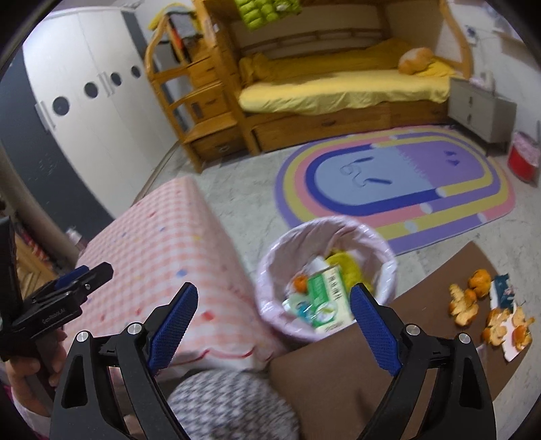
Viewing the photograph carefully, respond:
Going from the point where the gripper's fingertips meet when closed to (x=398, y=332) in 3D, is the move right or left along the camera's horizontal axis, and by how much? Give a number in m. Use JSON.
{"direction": "right", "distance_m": 0.051}

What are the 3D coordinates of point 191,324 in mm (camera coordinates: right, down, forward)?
(-102, 117, 227)

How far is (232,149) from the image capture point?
1452 mm

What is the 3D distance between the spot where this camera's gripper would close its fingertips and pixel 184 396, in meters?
0.144

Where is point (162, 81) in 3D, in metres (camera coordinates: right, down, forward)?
(-0.758, -1.020, 1.006)

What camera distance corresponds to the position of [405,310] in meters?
0.268

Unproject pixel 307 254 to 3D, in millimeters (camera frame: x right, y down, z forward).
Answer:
(87, 62, 516)

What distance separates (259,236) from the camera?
873 mm

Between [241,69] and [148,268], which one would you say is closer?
[148,268]

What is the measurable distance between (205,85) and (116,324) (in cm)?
186.7

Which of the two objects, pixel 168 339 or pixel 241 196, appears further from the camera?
pixel 241 196

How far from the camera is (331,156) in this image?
1116 mm

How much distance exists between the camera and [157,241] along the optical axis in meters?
0.351

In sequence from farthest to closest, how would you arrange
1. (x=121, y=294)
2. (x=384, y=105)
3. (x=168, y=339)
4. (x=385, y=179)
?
(x=384, y=105), (x=385, y=179), (x=121, y=294), (x=168, y=339)

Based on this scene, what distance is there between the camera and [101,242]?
445mm

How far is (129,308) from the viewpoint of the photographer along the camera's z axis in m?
0.262

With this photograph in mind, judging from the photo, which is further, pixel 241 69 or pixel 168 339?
pixel 241 69

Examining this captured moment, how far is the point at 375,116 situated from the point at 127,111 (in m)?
2.069

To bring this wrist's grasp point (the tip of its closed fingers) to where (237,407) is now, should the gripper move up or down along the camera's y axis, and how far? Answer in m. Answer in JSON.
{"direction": "down", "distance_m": 0.124}

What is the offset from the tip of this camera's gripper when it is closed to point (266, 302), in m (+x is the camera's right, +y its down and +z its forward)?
(-0.013, 0.099, 0.247)

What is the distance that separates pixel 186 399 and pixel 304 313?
353mm

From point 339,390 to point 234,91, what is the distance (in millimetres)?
1365

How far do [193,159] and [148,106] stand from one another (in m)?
1.121

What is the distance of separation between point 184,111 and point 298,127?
77.89 inches

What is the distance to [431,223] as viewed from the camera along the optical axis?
64.9 cm

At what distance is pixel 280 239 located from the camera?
1.519 ft

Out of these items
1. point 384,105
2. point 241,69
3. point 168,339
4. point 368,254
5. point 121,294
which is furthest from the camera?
point 241,69
